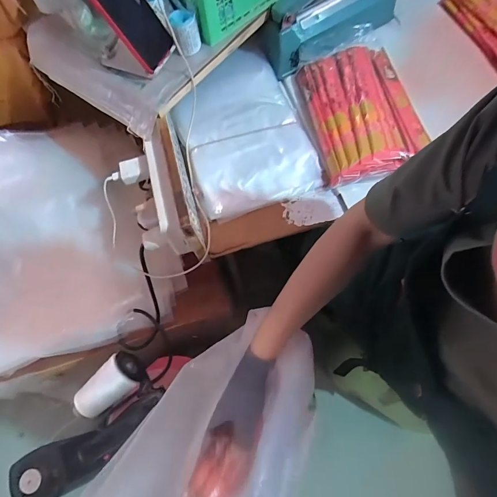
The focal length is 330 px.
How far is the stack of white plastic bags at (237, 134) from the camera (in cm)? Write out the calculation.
Edge pixels: (237, 50), (290, 198)
Real size ≈ 28.9 cm
Size in the image = √((290 - 237)² + (198 - 50)²) = 157 px
Depth = focal length · real size / size in the image = 330 · 28.9 / 157 = 60.7 cm
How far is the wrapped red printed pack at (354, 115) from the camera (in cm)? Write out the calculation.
Edge pixels: (348, 47), (386, 171)
Real size ≈ 23.3 cm
Size in the image = √((386 - 348)² + (171 - 47)²) = 130 px
Depth = focal length · real size / size in the image = 330 · 23.3 / 130 = 59.1 cm
